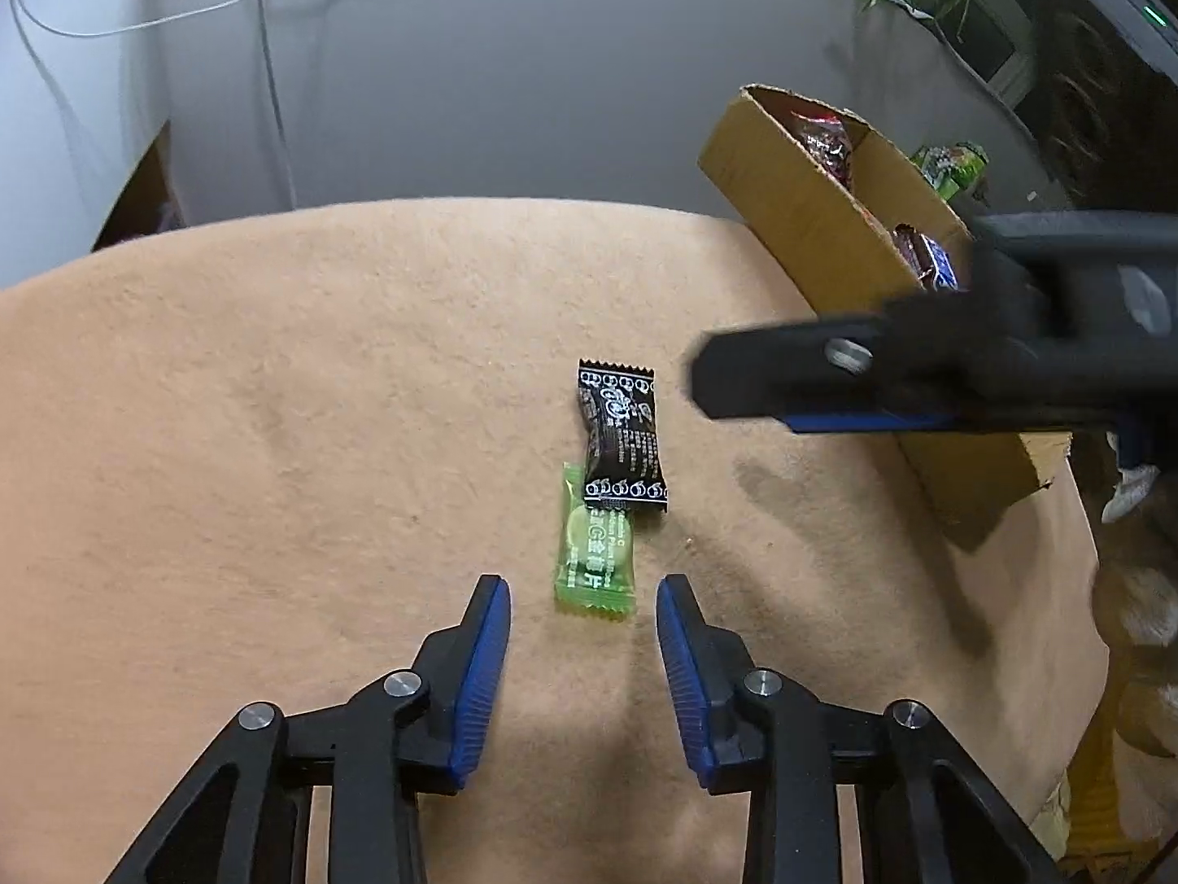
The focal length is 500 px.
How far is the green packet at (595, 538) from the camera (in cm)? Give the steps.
Real size ≈ 2.2 cm
Endpoints: (561, 536), (632, 542)
Size in pixels = √((632 - 561)² + (542 - 536)²) = 71 px
Depth = focal length · real size / size in pixels = 500 · 2.2 / 71 = 15.5 cm
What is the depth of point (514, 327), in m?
0.17
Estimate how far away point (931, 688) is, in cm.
16.8
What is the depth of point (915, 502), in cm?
20.6
